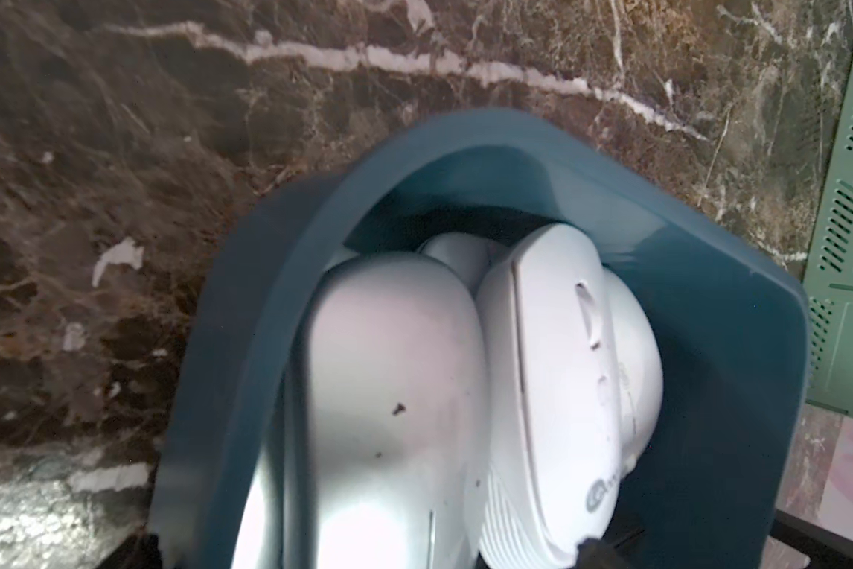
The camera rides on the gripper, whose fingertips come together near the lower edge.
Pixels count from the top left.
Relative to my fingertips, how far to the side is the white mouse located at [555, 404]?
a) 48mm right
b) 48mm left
a
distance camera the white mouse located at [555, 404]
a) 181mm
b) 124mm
b
